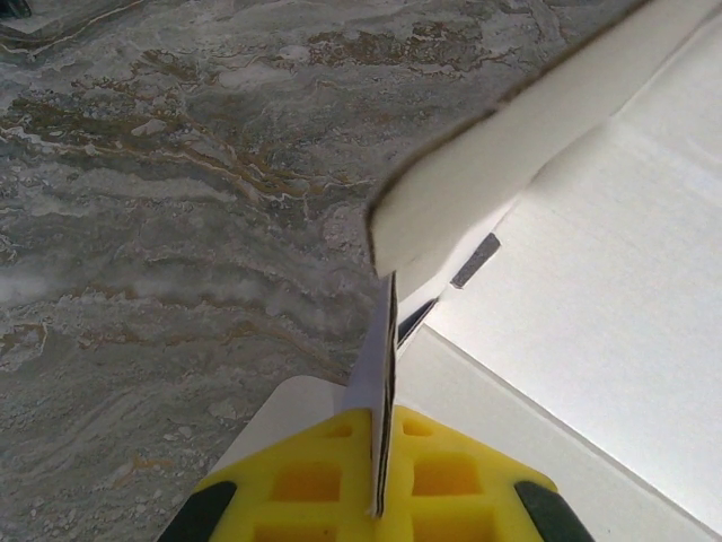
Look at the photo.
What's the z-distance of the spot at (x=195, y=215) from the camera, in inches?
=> 8.2 inches, roughly.
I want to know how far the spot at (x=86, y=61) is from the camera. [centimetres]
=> The camera is 22.6 centimetres from the spot at (x=86, y=61).
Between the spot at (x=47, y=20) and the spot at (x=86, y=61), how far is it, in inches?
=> I'd say 1.3 inches.
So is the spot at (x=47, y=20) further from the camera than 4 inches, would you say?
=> Yep.
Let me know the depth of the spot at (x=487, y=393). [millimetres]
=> Close to 203 millimetres.
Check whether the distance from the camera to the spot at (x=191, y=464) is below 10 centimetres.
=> Nope.
